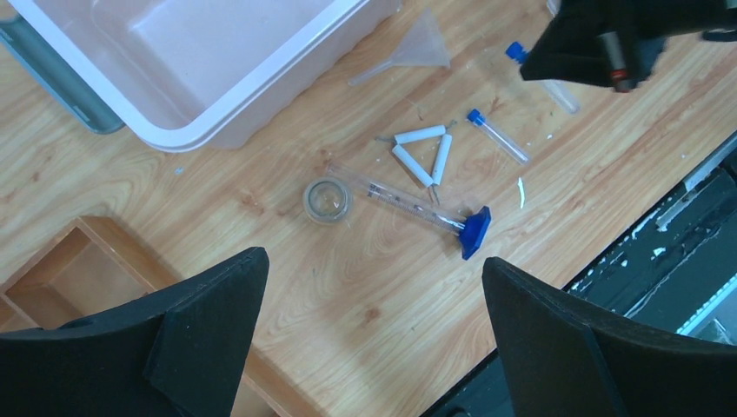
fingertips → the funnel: 32.4 centimetres
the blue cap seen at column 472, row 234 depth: 36.3 centimetres
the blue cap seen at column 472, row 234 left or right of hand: Right
